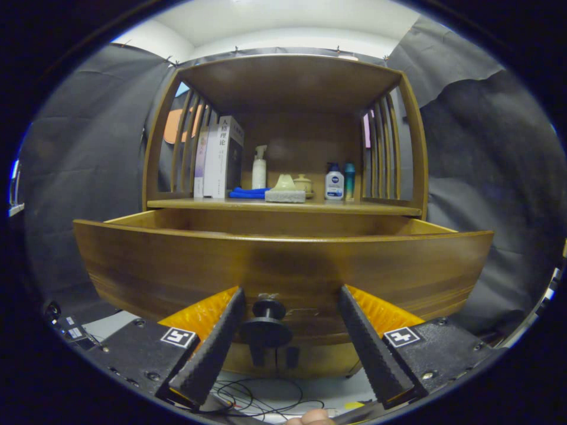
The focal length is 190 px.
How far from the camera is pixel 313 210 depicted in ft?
0.963

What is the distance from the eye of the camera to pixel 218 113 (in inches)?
23.25

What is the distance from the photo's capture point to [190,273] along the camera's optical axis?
0.144 metres

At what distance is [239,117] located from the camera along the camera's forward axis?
24.19 inches

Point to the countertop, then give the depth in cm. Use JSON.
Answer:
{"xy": [283, 205], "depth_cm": 30.1}

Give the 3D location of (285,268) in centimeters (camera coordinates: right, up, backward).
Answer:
(0.1, -5.0, -14.2)

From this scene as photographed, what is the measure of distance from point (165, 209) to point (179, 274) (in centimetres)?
24.8

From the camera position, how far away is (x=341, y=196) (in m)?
0.598

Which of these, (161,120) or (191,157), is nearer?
(161,120)

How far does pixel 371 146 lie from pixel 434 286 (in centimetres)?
50.1

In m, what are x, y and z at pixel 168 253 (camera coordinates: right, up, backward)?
(-0.102, -0.041, -0.142)

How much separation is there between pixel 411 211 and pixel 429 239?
18.5cm

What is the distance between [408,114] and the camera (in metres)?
0.292

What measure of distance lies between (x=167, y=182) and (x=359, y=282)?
1.179 metres

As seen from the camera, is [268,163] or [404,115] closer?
[268,163]

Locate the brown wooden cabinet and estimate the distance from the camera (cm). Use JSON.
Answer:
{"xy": [289, 82], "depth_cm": 40.1}

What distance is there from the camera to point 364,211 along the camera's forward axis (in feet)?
0.950

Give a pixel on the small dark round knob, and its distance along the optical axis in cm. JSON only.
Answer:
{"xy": [266, 329], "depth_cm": 10.3}

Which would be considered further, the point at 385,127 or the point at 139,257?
the point at 385,127

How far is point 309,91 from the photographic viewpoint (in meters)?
0.445
